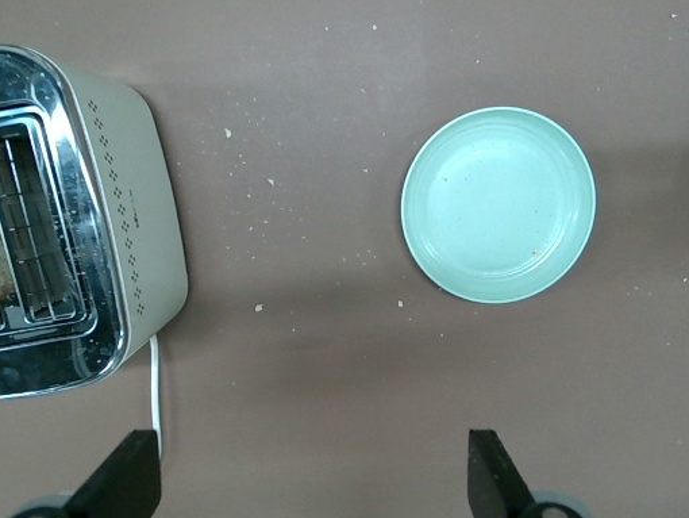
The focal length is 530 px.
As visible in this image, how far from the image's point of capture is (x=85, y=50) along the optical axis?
0.52m

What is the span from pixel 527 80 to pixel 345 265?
0.877ft

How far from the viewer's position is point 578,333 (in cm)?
57.4

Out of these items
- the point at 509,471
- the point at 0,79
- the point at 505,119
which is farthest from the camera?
the point at 505,119

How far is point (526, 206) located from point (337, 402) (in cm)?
29.5

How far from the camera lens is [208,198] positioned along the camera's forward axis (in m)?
0.54

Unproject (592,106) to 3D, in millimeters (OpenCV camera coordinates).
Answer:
(256, -158, 531)

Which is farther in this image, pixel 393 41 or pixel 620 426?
pixel 620 426

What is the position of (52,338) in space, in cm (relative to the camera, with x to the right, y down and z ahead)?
(-21.2, 5.8, 38.0)

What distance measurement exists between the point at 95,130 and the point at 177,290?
0.18 meters

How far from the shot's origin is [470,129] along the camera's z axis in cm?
52.2

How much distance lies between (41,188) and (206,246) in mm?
177

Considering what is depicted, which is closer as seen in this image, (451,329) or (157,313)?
(157,313)

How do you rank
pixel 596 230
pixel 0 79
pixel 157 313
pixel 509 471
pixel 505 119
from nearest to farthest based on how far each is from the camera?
pixel 509 471 < pixel 0 79 < pixel 157 313 < pixel 505 119 < pixel 596 230

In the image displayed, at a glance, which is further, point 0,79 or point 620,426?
point 620,426

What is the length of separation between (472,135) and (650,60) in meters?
0.20

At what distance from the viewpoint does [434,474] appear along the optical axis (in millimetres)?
604

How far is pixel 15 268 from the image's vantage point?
37.5 cm

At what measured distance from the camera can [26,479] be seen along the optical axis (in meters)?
0.60

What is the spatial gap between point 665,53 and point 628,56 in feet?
0.12

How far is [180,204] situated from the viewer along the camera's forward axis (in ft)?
1.78

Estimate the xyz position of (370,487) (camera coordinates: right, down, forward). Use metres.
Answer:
(0.030, 0.261, 0.606)

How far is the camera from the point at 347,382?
1.909ft
